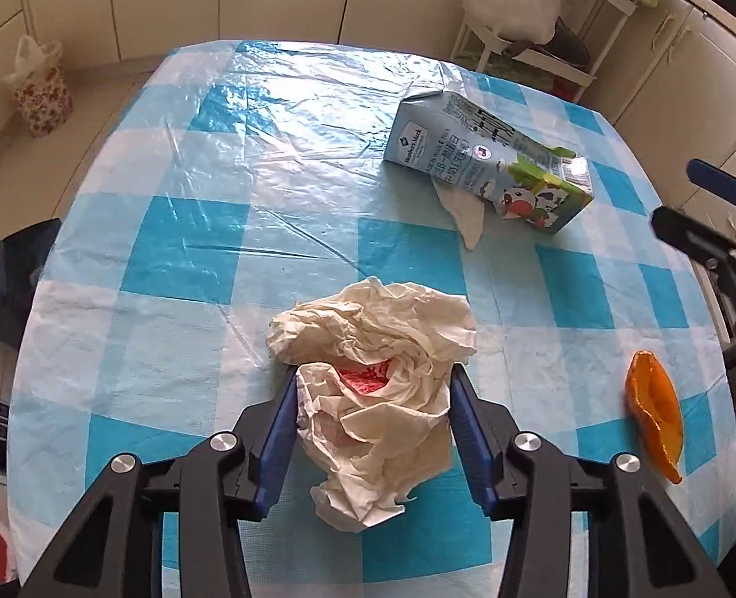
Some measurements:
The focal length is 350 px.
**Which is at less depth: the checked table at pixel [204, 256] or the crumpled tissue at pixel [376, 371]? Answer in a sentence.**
It's the crumpled tissue.

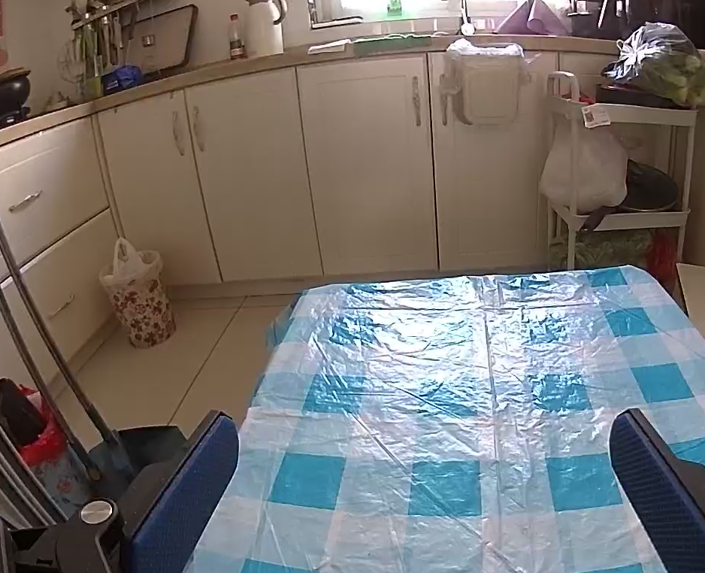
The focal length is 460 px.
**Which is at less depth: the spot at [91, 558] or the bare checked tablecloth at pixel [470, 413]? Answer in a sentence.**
It's the spot at [91, 558].

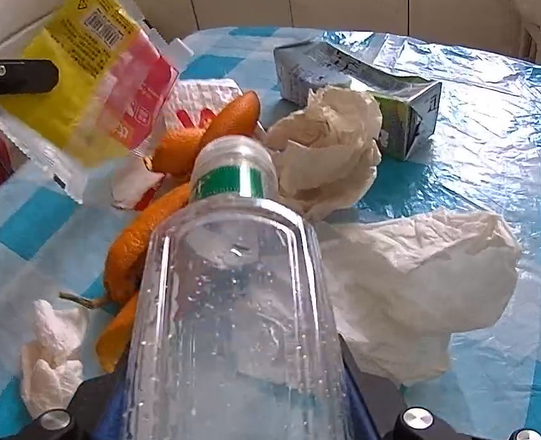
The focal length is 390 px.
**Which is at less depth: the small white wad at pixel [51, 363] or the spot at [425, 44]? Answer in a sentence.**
It's the small white wad at pixel [51, 363].

